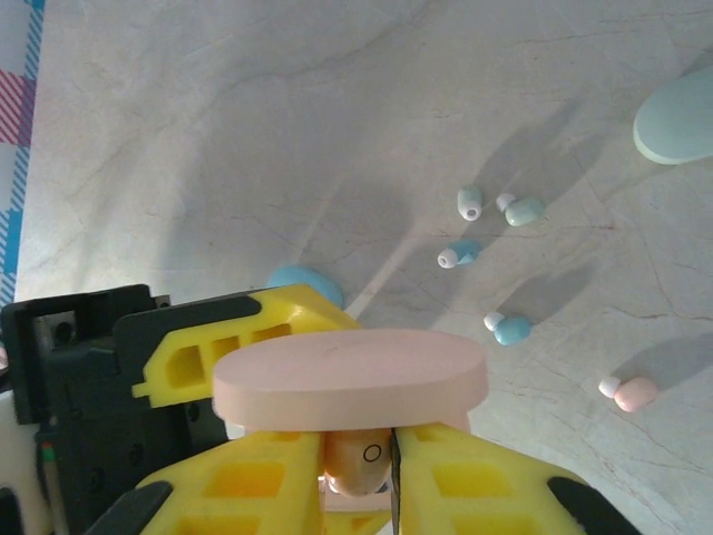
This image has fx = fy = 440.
### which of pixel (637, 156) and pixel (432, 27) does the camera see from farther away
Pixel (432, 27)

### Quick one: depth of pixel (448, 47)?
29.2 centimetres

### Find the distance between pixel (530, 475) and the camera.
6.4 centimetres

### How much farther into the scene does pixel (263, 21) lie than pixel (88, 348)?
24.8 centimetres

### How far does pixel (608, 486) lie from the point of view of this shot?
25.4 centimetres

### Based on this photo, what's the distance between pixel (530, 475) and pixel (432, 27)?
30.5 centimetres

